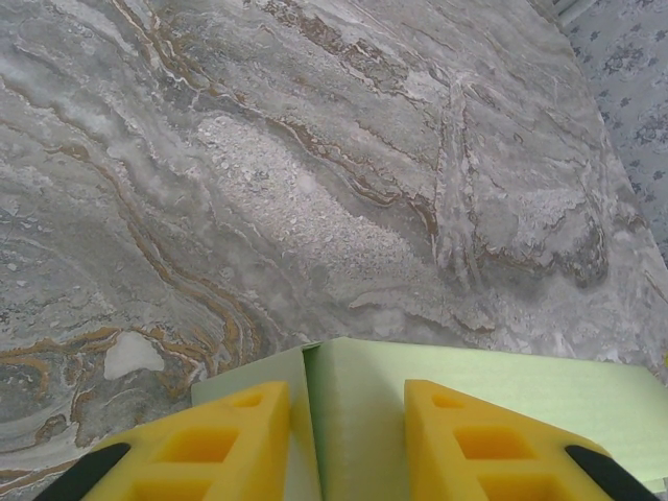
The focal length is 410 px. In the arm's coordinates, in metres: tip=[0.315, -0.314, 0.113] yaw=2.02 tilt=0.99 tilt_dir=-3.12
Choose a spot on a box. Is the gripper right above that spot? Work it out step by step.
Box: pixel (364, 385)
Spot straight below the gripper: (344, 405)
Gap right in the image ≈ 0.003 m
Gap up in the image ≈ 0.004 m
Image right, in the arm's axes = (cos(yaw), sin(yaw)) = (cos(2.02), sin(2.02)) = (-0.434, 0.901)
Image up, in the arm's axes = (-sin(yaw), cos(yaw)) = (-0.901, -0.434)
Move = gap right × image right + gap up × image up = 0.003 × (-0.434, 0.901) + 0.004 × (-0.901, -0.434) = (-0.005, 0.001) m
New position = tip + move = (0.315, -0.314) + (-0.005, 0.001) = (0.310, -0.313) m
Distance to move = √((-0.005)² + 0.001²) = 0.005 m
Lined up (within 0.02 m)? 0.005 < 0.02, so yes
